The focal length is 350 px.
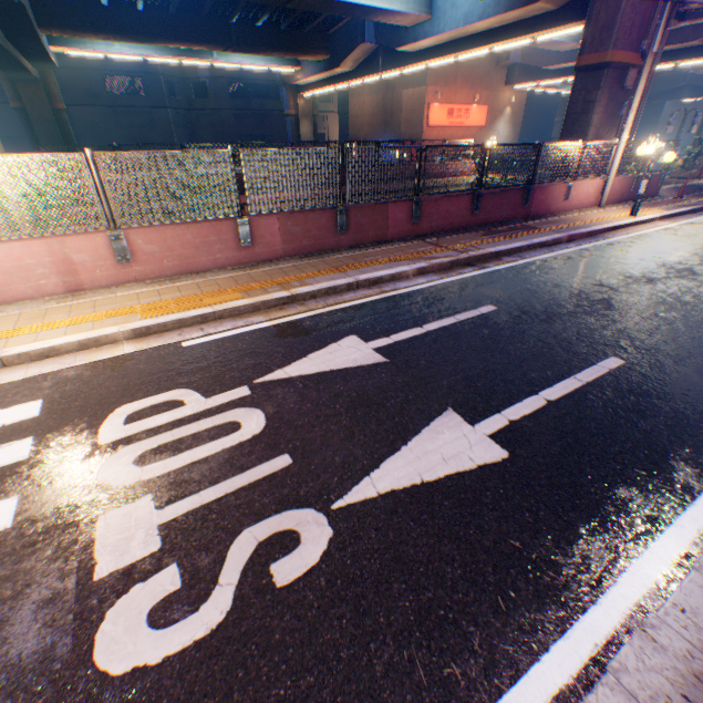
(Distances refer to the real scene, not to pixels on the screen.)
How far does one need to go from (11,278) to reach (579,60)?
19.4 metres

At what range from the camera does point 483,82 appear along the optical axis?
3020cm

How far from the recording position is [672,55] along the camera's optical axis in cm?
2194

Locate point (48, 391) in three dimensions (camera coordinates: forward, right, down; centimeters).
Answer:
(435, -372, 49)

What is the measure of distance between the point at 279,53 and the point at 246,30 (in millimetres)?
2601

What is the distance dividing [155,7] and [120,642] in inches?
1206

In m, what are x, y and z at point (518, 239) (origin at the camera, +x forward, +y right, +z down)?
(9.76, 4.61, -3.08)

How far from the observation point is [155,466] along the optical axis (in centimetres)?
332

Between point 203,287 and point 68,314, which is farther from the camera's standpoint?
point 203,287

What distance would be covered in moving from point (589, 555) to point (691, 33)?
1242 inches

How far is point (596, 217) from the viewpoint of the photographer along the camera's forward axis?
487 inches

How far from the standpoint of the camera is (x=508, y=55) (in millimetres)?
29255

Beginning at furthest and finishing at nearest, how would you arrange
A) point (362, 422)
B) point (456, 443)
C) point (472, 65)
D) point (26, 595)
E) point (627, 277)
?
1. point (472, 65)
2. point (627, 277)
3. point (362, 422)
4. point (456, 443)
5. point (26, 595)

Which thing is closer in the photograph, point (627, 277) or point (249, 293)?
point (249, 293)

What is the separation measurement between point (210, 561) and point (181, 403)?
2.05 meters

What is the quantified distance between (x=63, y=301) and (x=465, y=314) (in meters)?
7.03

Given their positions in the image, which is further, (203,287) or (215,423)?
(203,287)

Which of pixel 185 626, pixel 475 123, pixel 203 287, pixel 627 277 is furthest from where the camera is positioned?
pixel 475 123

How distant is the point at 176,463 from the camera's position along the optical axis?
335cm

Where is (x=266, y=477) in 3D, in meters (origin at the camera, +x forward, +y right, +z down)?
(3.19, -0.77, 1.14)

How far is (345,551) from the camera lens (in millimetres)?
2608

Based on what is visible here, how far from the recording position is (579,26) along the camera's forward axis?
1456cm

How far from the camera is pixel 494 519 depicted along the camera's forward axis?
9.23ft
